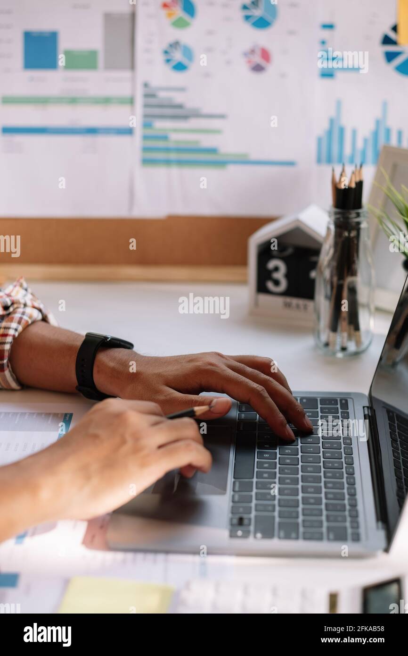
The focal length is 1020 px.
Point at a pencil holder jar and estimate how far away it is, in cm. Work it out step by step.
Position in the image: (344, 285)
Endpoints: (342, 356), (348, 210)
Span in the image = sqrt((348 - 342)**2 + (356 - 210)**2) = 146 px
Real span ~ 14.4 cm
Depth = focal length * real span / span in the image = 1020 * 14.4 / 146 = 100.6 cm
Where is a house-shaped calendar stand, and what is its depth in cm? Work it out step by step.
Position in the image: (286, 266)
Endpoints: (274, 319), (307, 207)
Span in the image = sqrt((307 - 274)**2 + (319 - 207)**2) = 117 px
Real span ~ 12.6 cm
Depth = focal length * real span / span in the image = 1020 * 12.6 / 117 = 109.8 cm
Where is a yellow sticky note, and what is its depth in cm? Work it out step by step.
Position in the image: (114, 595)
Endpoints: (65, 595), (171, 597)
Span in the image = sqrt((171 - 65)**2 + (597 - 595)**2) = 106 px
Real span ~ 7.2 cm
Depth = focal length * real span / span in the image = 1020 * 7.2 / 106 = 69.3 cm
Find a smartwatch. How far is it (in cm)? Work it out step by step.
Position in the image: (90, 360)
Endpoints: (82, 395), (103, 334)
Span in the image = sqrt((103 - 82)**2 + (395 - 334)**2) = 65 px
Real span ~ 5.8 cm
Depth = focal length * real span / span in the image = 1020 * 5.8 / 65 = 91.0 cm
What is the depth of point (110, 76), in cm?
119.1
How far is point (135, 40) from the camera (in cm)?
118.0
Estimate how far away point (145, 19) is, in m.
1.17
